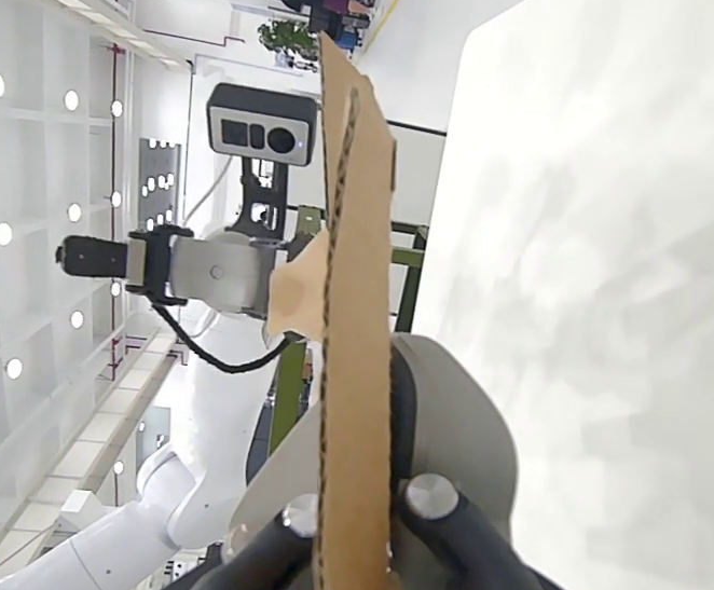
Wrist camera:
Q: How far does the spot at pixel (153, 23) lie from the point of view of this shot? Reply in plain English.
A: 6.92 m or so.
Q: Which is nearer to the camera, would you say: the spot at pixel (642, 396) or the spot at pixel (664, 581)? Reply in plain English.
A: I'd say the spot at pixel (664, 581).
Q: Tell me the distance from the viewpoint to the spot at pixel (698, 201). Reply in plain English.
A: Maybe 0.24 m.
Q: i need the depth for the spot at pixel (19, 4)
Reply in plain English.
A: About 5.52 m from the camera.
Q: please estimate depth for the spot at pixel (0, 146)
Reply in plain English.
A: About 5.49 m.
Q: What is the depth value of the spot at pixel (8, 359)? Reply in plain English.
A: Around 5.76 m.
